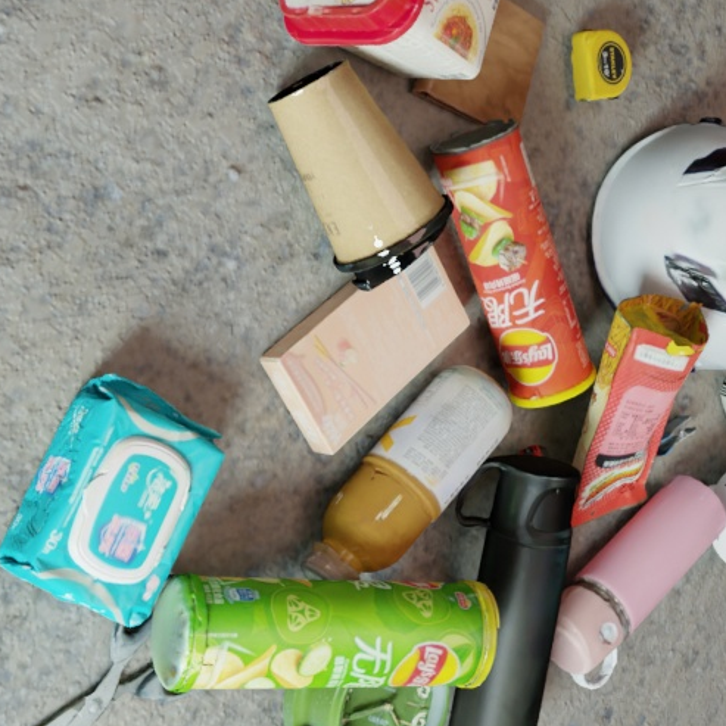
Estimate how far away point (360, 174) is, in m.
0.874
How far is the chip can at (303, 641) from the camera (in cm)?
87.2
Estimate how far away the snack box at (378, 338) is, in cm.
96.5
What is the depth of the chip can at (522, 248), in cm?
103.2
